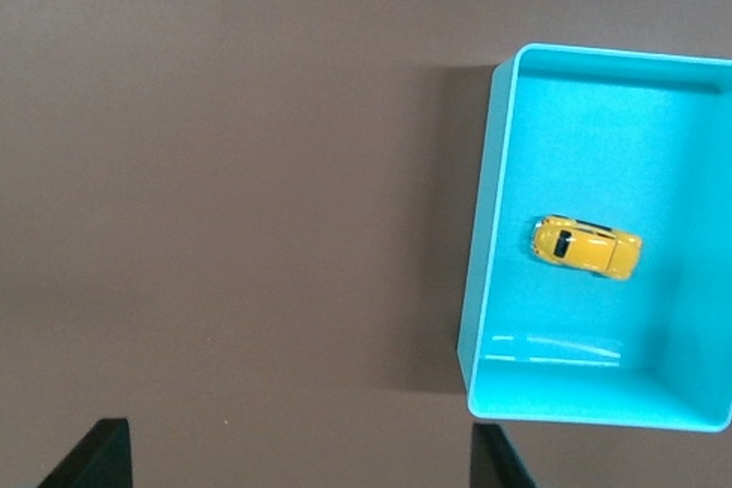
[request] Looking down from my wrist, is the yellow beetle car at [575, 244] off to my left?
[reply] no
[request] So how far away from us is the yellow beetle car at [575, 244] in this picture?
[reply] 54.8 cm
